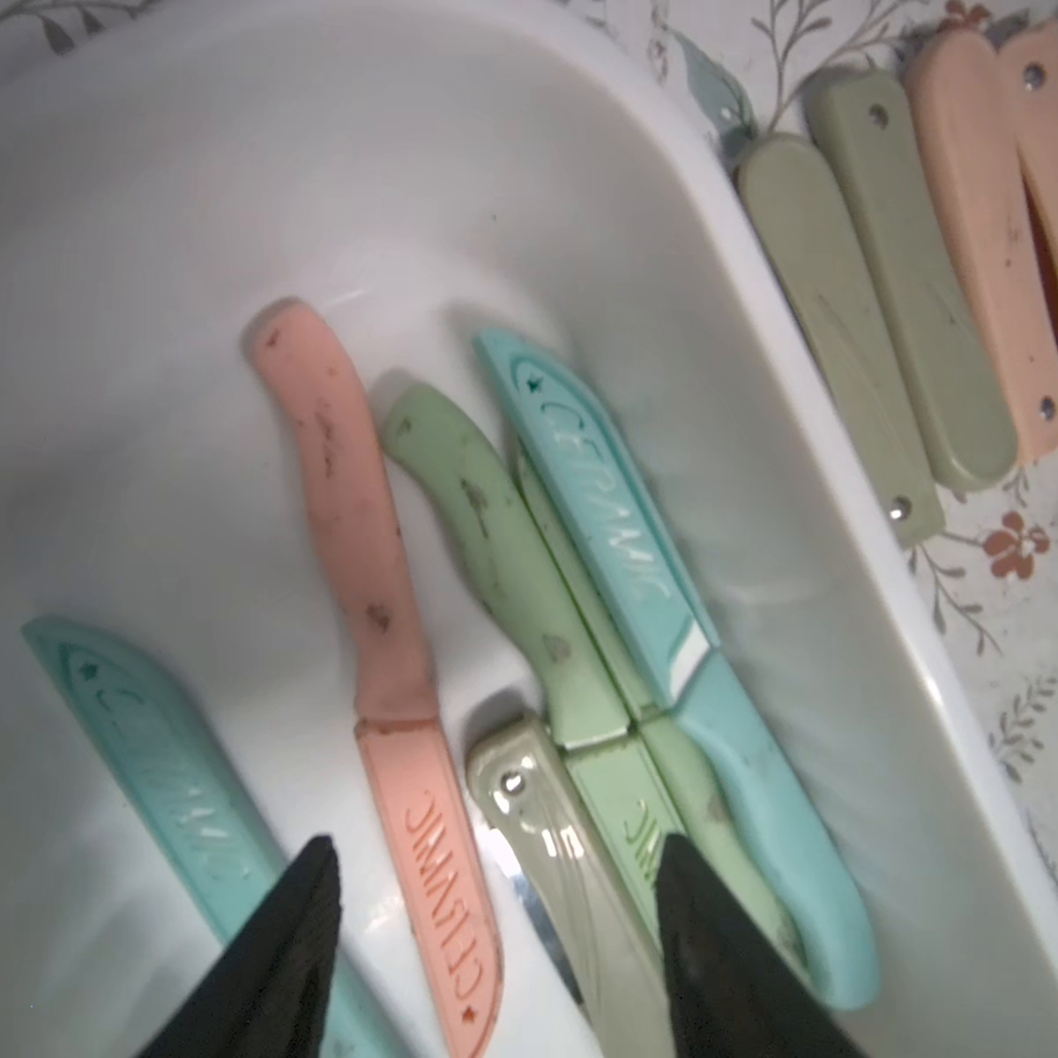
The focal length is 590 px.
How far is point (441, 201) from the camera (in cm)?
11.3
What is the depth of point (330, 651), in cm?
13.6
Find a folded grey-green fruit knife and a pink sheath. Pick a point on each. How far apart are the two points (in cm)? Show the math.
Folded grey-green fruit knife: at (555, 878), depth ≈ 14.1 cm
Pink sheath: at (443, 878), depth ≈ 13.7 cm
Difference across the image ≈ 2.7 cm
Depth difference = 14.1 − 13.7 = 0.4 cm
Straight-line distance = √(difference across the image² + depth difference²) = √(2.7² + 0.4²) = 2.7 cm
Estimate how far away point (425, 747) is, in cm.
13.4
